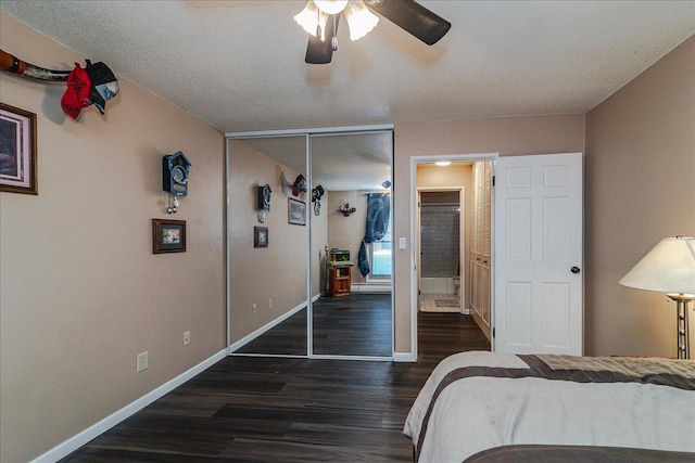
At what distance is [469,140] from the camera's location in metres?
3.23

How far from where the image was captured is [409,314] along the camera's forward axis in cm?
333

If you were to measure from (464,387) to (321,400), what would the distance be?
5.45ft

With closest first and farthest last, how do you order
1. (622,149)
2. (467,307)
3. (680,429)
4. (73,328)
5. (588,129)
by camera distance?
(680,429) → (73,328) → (622,149) → (588,129) → (467,307)

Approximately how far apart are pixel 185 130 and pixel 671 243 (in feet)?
11.3

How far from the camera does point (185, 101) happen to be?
2742mm

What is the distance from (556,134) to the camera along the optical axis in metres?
3.10

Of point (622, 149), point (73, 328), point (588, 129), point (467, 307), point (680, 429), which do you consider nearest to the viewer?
point (680, 429)

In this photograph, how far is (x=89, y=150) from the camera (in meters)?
2.07

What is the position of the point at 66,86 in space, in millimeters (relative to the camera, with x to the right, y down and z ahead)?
(-1585, -822, 1891)

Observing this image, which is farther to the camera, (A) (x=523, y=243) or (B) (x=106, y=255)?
(A) (x=523, y=243)

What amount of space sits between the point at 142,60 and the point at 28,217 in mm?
1127

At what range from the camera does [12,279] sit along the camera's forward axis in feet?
5.48

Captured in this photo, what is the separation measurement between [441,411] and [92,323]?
2.11 meters

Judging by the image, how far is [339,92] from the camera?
2568mm

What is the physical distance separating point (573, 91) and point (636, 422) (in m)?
2.48

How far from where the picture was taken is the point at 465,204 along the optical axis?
534 centimetres

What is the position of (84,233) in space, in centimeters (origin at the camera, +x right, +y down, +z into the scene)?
(-159, 1, 203)

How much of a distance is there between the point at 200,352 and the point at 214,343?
9.2 inches

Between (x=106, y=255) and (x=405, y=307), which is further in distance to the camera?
(x=405, y=307)

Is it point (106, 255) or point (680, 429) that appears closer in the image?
point (680, 429)

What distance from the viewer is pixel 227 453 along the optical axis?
1953 millimetres

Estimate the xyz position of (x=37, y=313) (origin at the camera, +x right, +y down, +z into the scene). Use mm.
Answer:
(-1642, 437, 1773)
